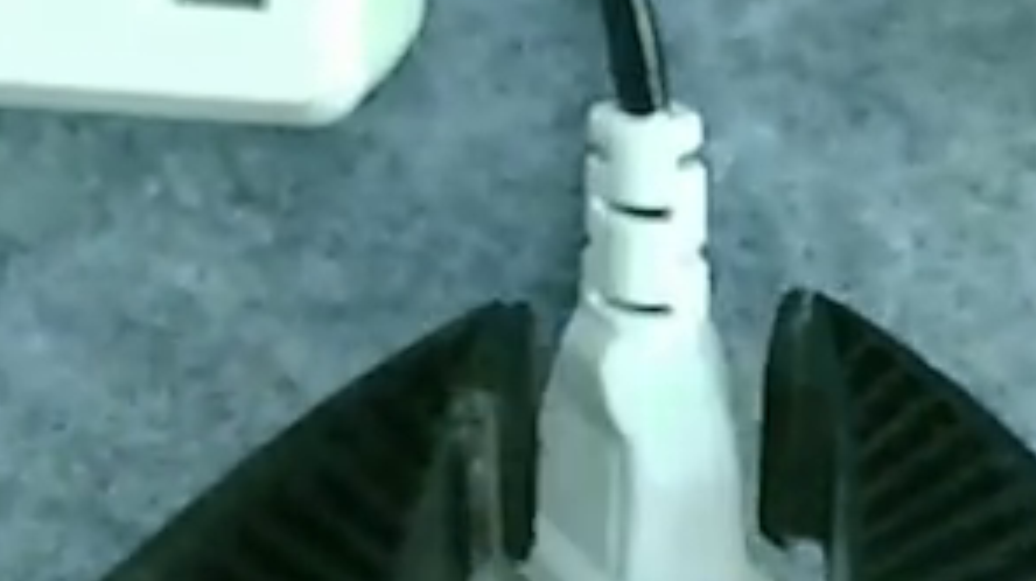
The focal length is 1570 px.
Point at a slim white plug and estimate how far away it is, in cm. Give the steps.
Pixel: (645, 565)
Edge pixels: (539, 472), (736, 441)
Size in pixels = sqrt((736 - 539)**2 + (472 - 441)**2) = 199 px
True size ~ 1.5 cm
Distance from the camera = focal length * true size / size in pixels = 1570 * 1.5 / 199 = 11.8 cm
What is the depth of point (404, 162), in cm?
12.7
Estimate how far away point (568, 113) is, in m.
0.127
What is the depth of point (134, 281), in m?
0.129
